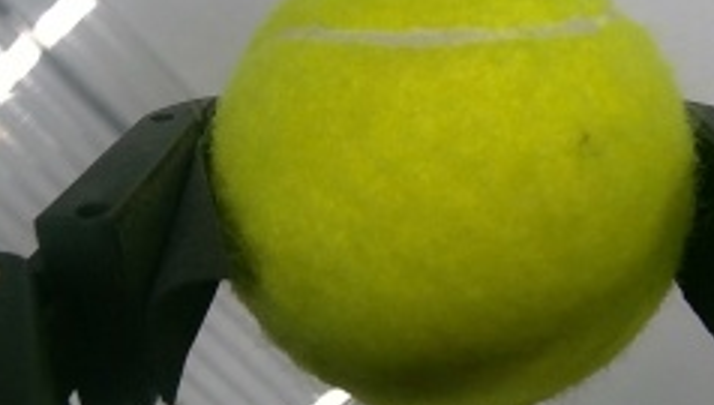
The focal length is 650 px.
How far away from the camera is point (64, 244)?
73 millimetres

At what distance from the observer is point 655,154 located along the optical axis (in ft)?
0.219

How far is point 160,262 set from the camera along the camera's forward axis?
81 mm

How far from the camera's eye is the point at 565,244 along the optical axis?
0.061 metres

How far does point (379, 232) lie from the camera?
0.062m

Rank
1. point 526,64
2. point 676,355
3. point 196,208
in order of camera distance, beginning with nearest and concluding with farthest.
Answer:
point 526,64 → point 196,208 → point 676,355

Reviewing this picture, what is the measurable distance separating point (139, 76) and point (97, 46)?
0.68 inches

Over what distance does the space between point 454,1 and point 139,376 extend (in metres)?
0.056

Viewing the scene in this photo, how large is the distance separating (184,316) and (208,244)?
15 millimetres

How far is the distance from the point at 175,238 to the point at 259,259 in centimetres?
1.6

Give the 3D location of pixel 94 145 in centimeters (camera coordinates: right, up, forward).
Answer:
(-9.3, 2.0, 24.0)

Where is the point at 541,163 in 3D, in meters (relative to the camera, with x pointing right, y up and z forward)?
(0.017, 0.004, 0.059)

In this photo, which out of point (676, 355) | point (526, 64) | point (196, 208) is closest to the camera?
point (526, 64)

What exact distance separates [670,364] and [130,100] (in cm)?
22.2

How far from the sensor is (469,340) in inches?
2.52

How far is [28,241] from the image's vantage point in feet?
0.815

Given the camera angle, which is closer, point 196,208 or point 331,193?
point 331,193

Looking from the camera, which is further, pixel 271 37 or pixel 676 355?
pixel 676 355

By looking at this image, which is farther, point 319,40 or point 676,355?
point 676,355

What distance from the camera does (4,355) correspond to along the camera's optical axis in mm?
64

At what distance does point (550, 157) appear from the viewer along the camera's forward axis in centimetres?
5.9

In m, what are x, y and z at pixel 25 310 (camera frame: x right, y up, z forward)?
(-0.034, -0.011, 0.070)

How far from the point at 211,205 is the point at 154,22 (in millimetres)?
167
